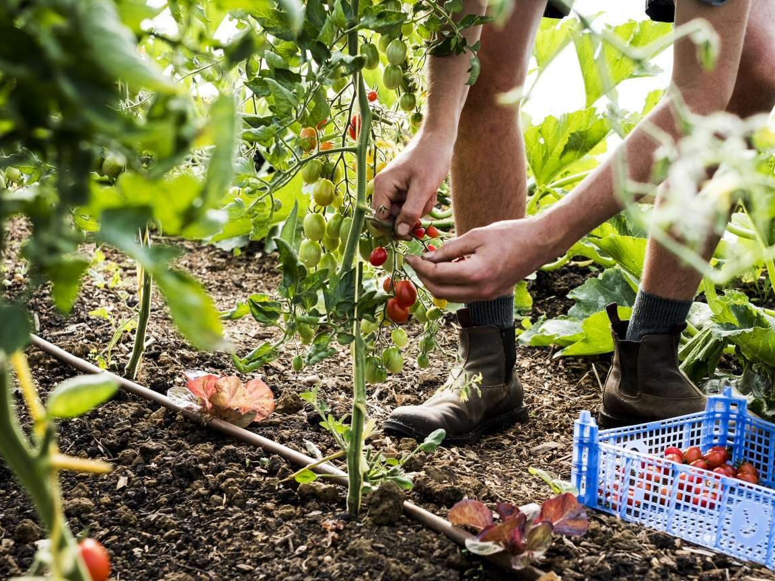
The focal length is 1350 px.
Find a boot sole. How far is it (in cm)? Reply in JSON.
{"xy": [471, 436], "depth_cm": 198.4}
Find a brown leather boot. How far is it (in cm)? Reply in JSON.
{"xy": [478, 403], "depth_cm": 199.3}
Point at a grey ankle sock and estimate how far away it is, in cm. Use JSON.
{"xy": [656, 315], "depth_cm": 200.8}
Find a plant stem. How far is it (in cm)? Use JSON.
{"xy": [142, 317], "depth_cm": 197.4}
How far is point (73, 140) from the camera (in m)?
1.087
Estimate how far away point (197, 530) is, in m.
1.618
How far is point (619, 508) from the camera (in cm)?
171.2
